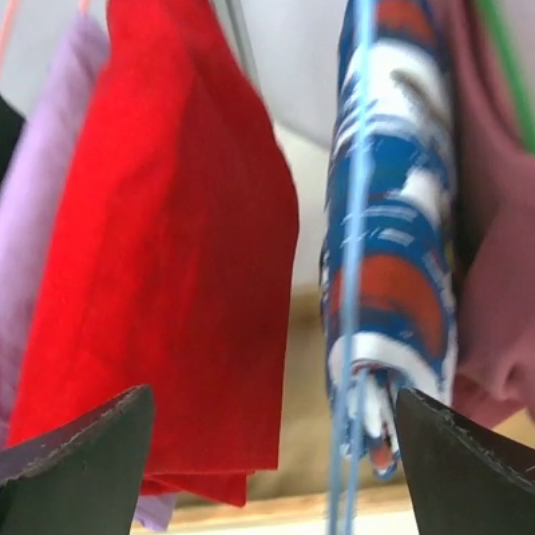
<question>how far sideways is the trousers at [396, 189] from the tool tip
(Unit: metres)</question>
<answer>right: 0.061 metres</answer>
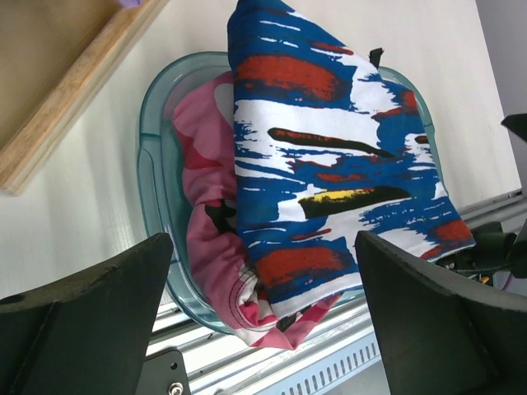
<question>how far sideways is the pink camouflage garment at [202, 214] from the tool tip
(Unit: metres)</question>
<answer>left: 0.055 metres</answer>
